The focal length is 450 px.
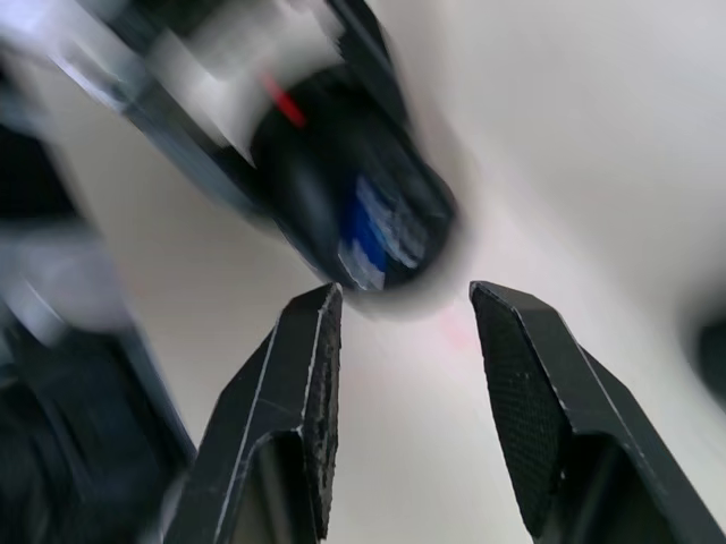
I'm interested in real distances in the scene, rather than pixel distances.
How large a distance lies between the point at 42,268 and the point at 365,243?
351mm

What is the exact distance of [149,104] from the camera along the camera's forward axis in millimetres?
131

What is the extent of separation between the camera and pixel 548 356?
2.58 inches

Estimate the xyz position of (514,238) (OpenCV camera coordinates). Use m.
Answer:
(0.059, -0.011, 0.165)

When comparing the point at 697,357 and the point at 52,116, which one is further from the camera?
the point at 52,116

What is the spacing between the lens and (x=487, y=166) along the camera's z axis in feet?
0.558

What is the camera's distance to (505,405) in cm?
7.8

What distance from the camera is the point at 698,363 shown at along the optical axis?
0.144 meters

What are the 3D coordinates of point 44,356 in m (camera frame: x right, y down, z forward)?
(-0.243, 0.069, 0.336)

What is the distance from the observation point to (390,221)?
15.6 centimetres

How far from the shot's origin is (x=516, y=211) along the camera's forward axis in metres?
0.165

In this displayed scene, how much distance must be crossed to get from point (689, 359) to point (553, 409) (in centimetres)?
12.1

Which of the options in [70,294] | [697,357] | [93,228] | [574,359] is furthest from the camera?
[70,294]

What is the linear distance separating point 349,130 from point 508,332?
107 mm

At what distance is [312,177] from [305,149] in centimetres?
1.1

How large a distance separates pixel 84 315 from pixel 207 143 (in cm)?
29.9

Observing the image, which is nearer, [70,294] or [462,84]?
[462,84]

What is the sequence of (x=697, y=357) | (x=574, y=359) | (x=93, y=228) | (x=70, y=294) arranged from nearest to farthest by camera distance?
(x=574, y=359) < (x=697, y=357) < (x=93, y=228) < (x=70, y=294)

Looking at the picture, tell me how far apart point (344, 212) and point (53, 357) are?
30.8 centimetres

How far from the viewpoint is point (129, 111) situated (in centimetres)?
13.0

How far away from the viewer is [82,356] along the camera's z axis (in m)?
0.353

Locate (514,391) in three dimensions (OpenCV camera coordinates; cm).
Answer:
(2.6, 2.1, 7.3)

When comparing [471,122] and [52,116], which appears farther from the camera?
[52,116]
